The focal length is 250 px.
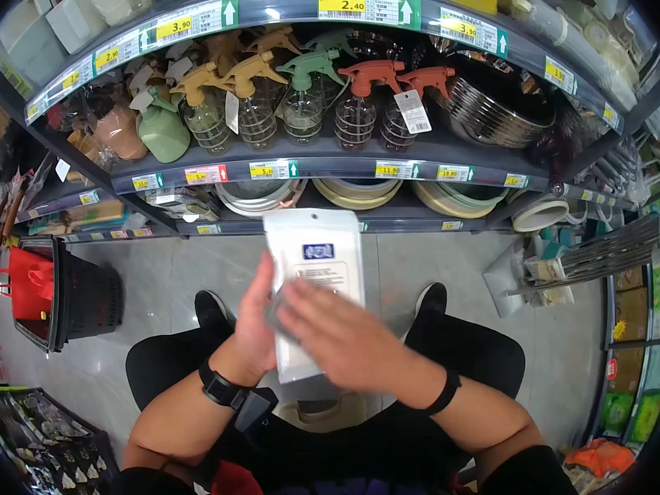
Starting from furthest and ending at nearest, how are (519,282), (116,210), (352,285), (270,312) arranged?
1. (519,282)
2. (116,210)
3. (352,285)
4. (270,312)

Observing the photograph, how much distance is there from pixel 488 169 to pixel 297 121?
1.454ft

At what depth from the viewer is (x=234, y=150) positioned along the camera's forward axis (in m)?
0.46

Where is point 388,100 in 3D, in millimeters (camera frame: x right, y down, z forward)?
(106, -260, 387)

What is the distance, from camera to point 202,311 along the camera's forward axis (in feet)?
2.66

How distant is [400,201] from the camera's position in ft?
2.61

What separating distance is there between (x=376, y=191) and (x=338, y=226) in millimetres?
373

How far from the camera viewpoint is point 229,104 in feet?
1.12

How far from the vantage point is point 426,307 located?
83.8cm

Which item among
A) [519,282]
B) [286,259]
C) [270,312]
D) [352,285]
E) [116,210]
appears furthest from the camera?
[519,282]

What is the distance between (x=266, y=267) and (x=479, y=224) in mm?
908

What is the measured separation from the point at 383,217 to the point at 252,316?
2.193ft

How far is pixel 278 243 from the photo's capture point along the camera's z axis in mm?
295

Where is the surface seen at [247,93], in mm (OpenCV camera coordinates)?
(-128, -239, 327)

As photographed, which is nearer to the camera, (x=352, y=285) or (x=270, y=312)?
(x=270, y=312)

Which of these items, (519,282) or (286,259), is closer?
(286,259)

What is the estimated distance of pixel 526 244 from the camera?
0.89 metres

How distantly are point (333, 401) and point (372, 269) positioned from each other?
56.8cm

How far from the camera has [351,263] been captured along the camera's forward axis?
34.3 centimetres

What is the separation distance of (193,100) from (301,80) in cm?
18.4

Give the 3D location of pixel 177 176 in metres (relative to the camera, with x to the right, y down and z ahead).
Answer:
(-0.384, -0.176, 0.537)

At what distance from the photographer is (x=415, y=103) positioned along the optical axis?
0.33 m

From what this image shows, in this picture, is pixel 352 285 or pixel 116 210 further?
pixel 116 210
